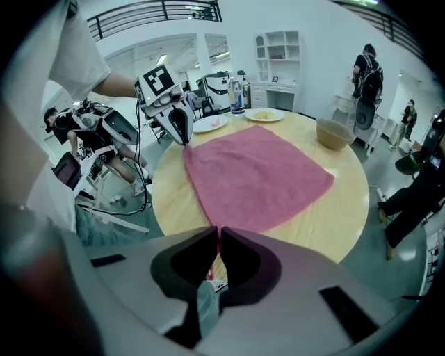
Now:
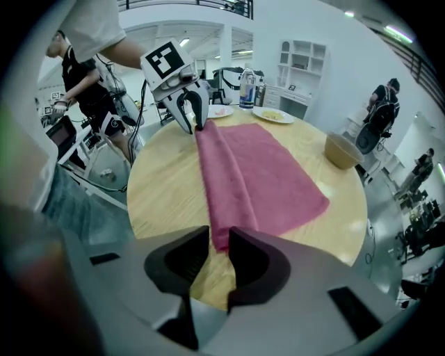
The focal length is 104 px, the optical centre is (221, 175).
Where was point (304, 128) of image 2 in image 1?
[295, 121]
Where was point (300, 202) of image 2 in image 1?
[304, 188]
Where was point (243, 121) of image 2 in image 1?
[238, 127]
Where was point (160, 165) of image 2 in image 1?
[178, 183]
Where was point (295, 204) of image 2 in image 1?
[300, 191]
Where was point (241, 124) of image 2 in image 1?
[238, 131]
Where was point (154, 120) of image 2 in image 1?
[151, 140]
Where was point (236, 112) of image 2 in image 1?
[230, 119]
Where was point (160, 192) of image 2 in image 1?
[185, 205]
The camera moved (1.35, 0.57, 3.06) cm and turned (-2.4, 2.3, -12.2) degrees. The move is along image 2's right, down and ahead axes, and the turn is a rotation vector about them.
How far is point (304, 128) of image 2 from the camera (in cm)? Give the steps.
In image 1: (295, 121)
Lens distortion: too large to triangulate
Estimated depth: about 28.7 cm
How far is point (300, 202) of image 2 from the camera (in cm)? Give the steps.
In image 1: (304, 188)
Lens distortion: too large to triangulate
Estimated depth: about 13.1 cm
